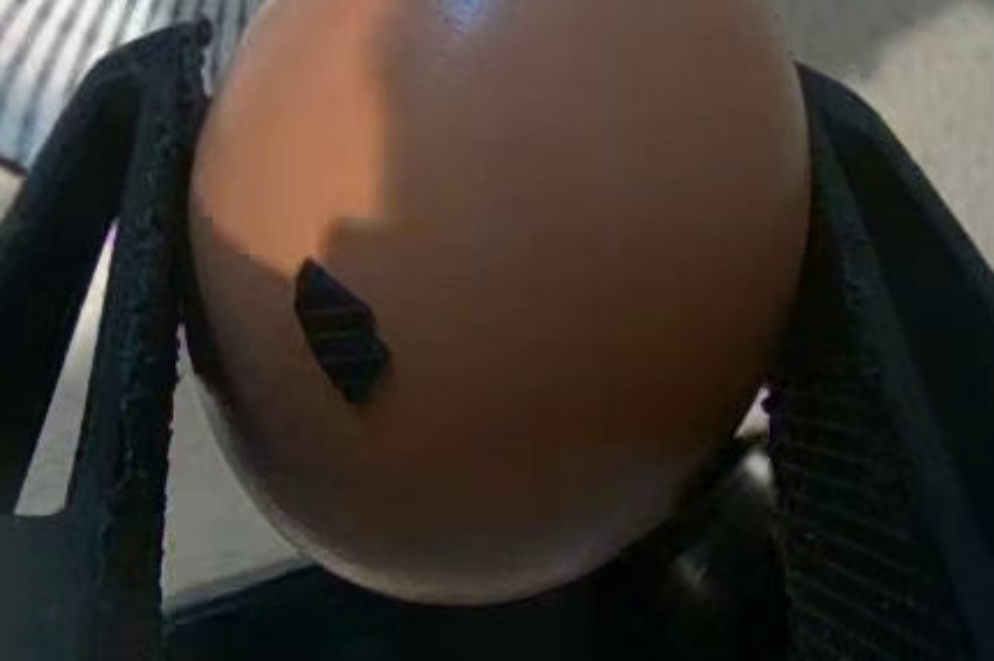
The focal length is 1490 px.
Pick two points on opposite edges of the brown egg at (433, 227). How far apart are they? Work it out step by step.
True size ≈ 3.9 cm
Edge pixels: (193, 227), (805, 227)
Size in the image = 805 − 193 = 612 px
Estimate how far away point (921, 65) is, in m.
0.313
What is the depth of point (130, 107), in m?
0.106
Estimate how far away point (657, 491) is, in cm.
9.6
